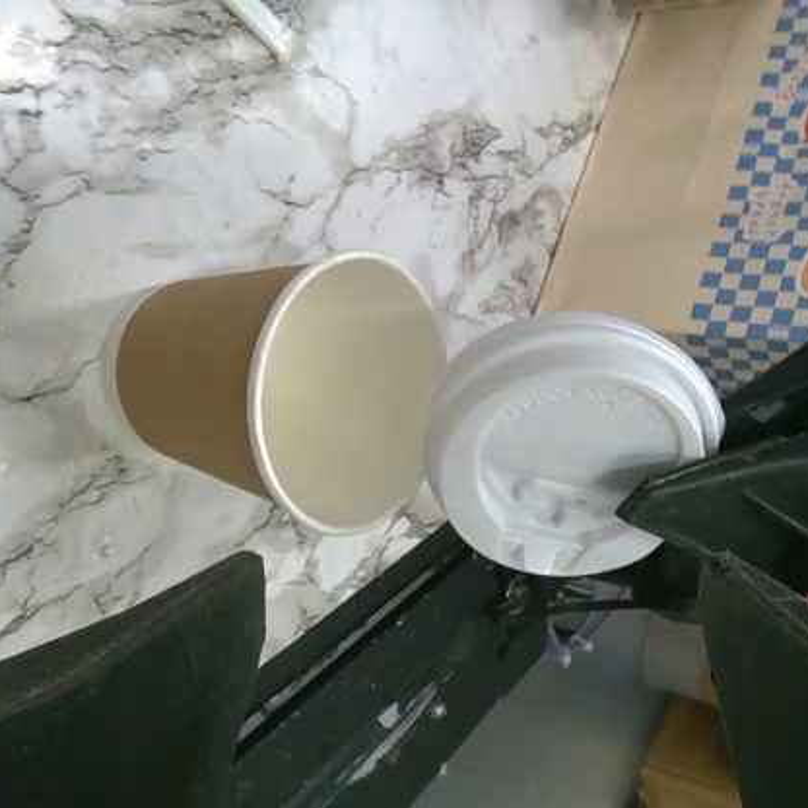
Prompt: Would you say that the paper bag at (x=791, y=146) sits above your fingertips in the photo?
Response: Yes.

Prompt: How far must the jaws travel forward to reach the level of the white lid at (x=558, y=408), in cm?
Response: 6.7 cm ahead.

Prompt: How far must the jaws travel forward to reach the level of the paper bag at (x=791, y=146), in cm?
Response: 38.8 cm ahead.

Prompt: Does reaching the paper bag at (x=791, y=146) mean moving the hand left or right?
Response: I'm going with right.

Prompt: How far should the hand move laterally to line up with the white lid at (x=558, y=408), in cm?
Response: Roughly 1.9 cm right.

